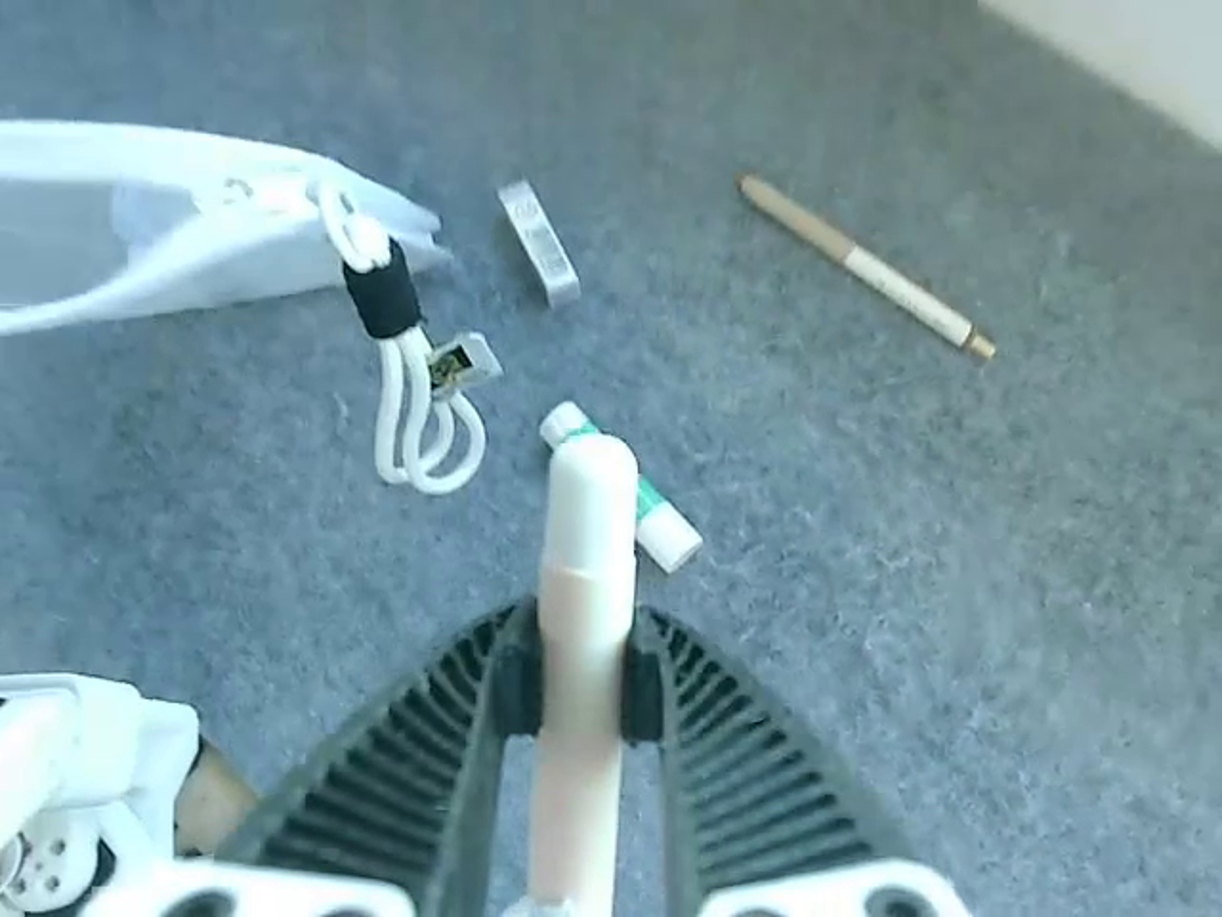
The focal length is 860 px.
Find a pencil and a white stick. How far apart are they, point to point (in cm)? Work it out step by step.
Pencil: at (770, 201), depth ≈ 40.8 cm
White stick: at (587, 577), depth ≈ 11.9 cm
Difference in the image plane ≈ 15.5 cm
Depth difference = 40.8 - 11.9 = 28.9 cm
Total distance = √(difference in the image plane² + depth difference²) = √(15.5² + 28.9²) = 32.8 cm
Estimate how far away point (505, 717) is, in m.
0.114
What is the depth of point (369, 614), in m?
0.343
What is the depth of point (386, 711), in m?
0.101
